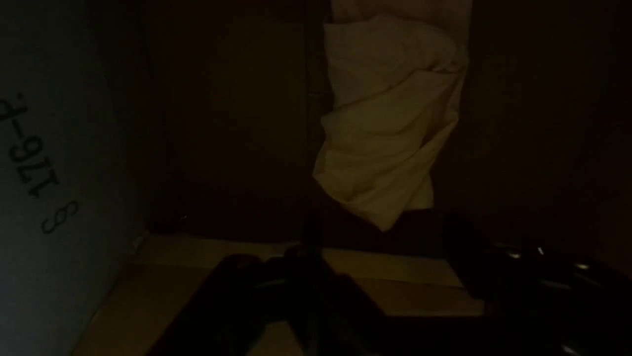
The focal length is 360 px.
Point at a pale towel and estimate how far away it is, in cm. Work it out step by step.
Pixel: (390, 114)
Opposite edges: (333, 108), (458, 117)
Size in pixels = √((458 - 333)² + (117 - 108)²) = 125 px
Real size ≈ 11.4 cm
Distance = focal length × real size / size in pixels = 360 × 11.4 / 125 = 32.8 cm
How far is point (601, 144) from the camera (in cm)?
33.5
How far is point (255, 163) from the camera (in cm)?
41.1
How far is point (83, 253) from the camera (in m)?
0.30
